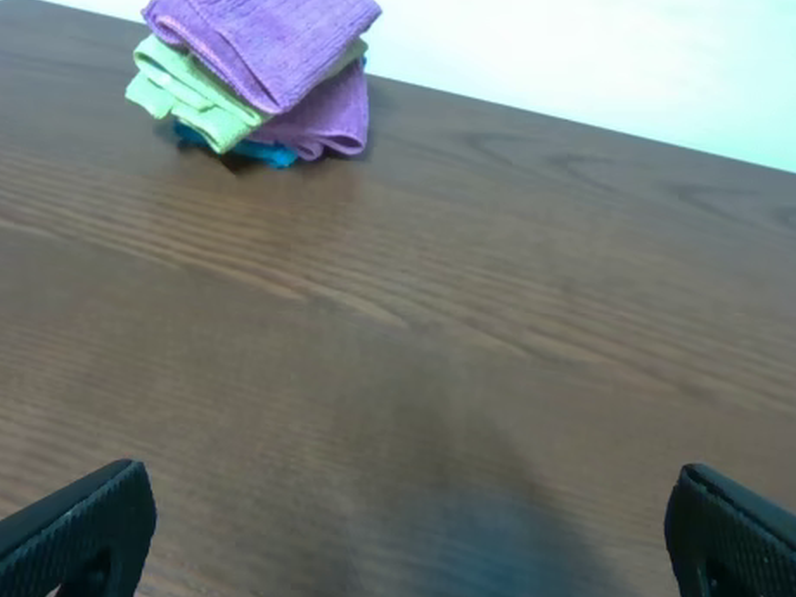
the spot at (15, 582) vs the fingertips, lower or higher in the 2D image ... Lower
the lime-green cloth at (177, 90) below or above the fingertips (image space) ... Above
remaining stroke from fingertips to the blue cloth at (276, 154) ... 0.356 metres
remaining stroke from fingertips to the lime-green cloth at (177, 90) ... 0.323 metres
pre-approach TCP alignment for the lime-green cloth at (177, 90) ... Left: 0.153 metres / up: 0.030 metres
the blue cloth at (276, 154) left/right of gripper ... Left
